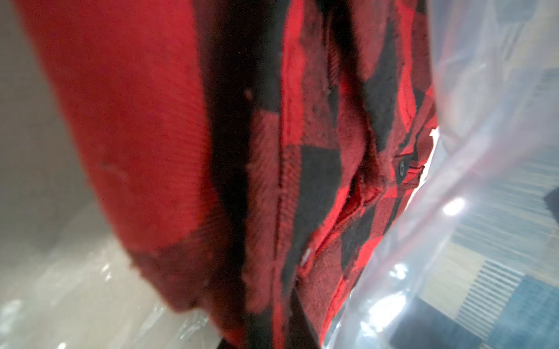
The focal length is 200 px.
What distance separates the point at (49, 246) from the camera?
about 7.6 cm
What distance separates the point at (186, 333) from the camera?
about 13.6 cm
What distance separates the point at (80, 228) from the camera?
about 8.1 cm
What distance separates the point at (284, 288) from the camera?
about 6.6 cm
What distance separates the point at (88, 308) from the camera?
about 9.2 cm
